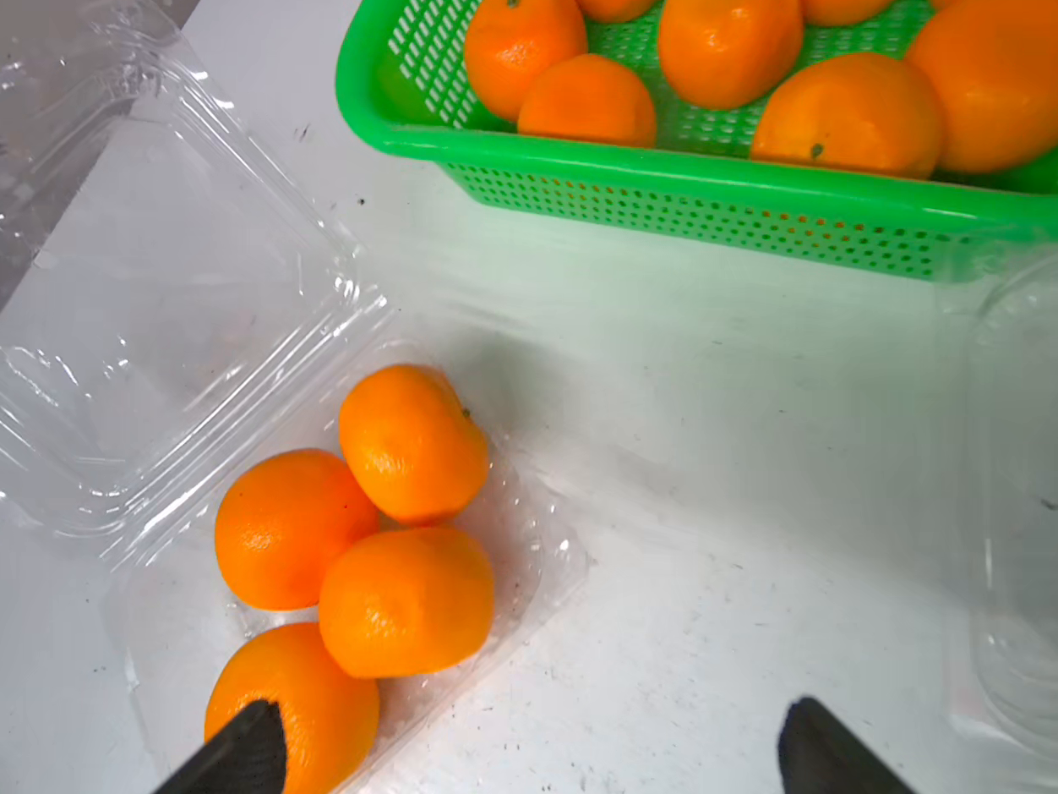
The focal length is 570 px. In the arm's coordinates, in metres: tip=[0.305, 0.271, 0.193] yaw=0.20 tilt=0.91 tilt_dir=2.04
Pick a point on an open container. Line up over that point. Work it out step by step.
Open container: at (541, 559)
Spot straight below the gripper: (663, 688)
Offset right in the picture ≈ -0.055 m
Offset up in the picture ≈ 0.054 m
Picture right, in the arm's axes = (cos(yaw), sin(yaw)) = (cos(0.20), sin(0.20)) = (0.980, 0.199)
Picture up, in the arm's axes = (-sin(yaw), cos(yaw)) = (-0.199, 0.980)
Move = offset right * picture right + offset up * picture up = -0.055 * (0.980, 0.199) + 0.054 * (-0.199, 0.980) = (-0.065, 0.042) m
Target = tip + move = (0.305, 0.271) + (-0.065, 0.042) = (0.240, 0.313) m
Distance to move = sqrt((-0.065)^2 + 0.042^2) = 0.077 m
Lined up before moving (within 0.02 m)? 0.077 >= 0.02, so no
